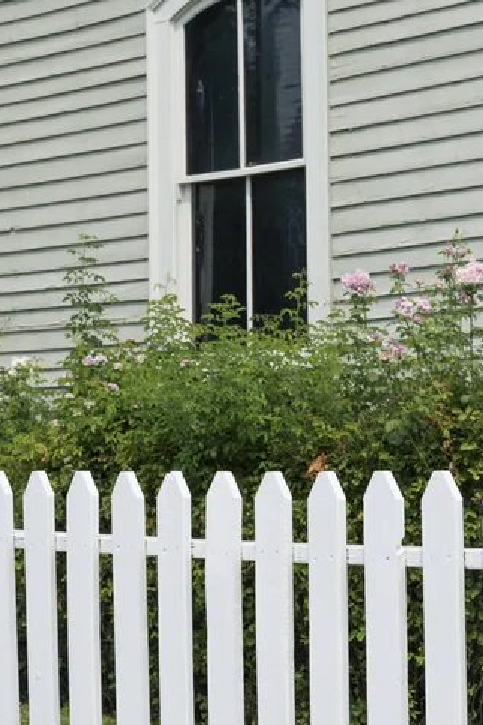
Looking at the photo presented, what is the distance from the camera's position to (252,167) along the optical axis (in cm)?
806

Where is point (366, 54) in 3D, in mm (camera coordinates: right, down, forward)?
(693, -1702, 7472)

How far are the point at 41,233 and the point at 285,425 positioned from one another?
3799 millimetres

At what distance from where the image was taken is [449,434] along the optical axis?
541 cm

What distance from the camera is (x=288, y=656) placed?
11.8ft

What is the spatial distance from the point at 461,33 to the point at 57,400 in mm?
2835

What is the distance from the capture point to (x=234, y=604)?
3712mm

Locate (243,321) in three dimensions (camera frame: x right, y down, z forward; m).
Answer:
(0.01, -0.24, 8.08)

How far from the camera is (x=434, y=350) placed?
5.73 m

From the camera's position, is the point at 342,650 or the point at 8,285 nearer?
the point at 342,650

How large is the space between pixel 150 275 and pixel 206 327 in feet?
3.85

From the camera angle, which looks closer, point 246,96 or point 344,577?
point 344,577

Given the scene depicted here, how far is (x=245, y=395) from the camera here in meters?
5.72

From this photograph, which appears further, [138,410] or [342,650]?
[138,410]

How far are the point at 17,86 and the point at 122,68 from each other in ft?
3.07

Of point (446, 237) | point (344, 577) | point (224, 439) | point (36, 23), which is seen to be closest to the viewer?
point (344, 577)

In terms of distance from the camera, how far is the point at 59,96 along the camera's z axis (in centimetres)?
888

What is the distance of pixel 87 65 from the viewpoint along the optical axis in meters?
8.73

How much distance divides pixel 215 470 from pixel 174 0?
143 inches

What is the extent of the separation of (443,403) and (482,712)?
1245 millimetres

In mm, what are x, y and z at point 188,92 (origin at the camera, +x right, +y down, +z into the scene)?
(-331, -1675, 8390)

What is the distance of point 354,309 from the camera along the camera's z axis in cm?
607

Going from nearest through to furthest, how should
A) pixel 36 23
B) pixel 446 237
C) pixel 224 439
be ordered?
pixel 224 439 < pixel 446 237 < pixel 36 23
